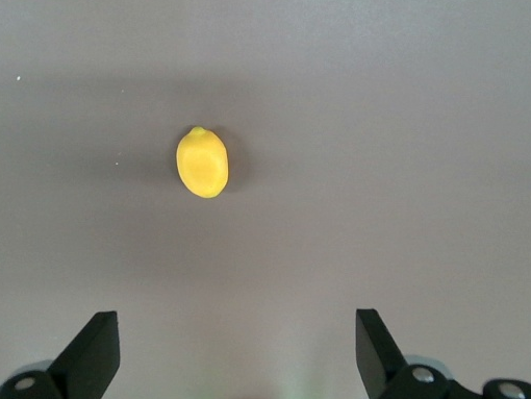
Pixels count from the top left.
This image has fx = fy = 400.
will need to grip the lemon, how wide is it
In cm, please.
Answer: 6.1
